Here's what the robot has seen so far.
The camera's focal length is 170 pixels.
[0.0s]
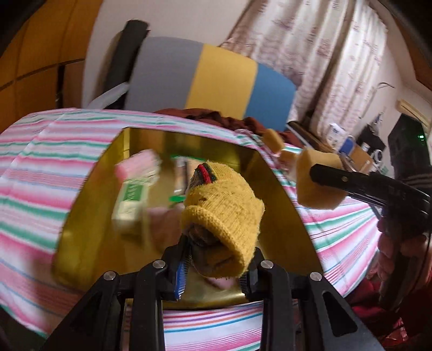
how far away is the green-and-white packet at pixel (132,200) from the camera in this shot 17.0 cm.
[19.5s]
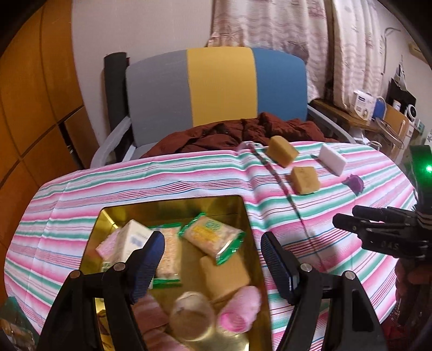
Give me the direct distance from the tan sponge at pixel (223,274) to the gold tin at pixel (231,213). 12.8 cm.
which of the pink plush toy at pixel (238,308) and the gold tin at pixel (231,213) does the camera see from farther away The gold tin.
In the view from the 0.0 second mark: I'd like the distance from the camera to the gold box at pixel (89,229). 14.8 cm.
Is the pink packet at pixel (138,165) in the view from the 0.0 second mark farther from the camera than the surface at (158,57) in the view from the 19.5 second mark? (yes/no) No.
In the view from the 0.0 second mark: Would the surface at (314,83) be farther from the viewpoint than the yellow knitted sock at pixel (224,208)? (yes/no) Yes.
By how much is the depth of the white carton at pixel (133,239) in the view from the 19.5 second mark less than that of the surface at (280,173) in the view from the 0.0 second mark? 19.5 cm.
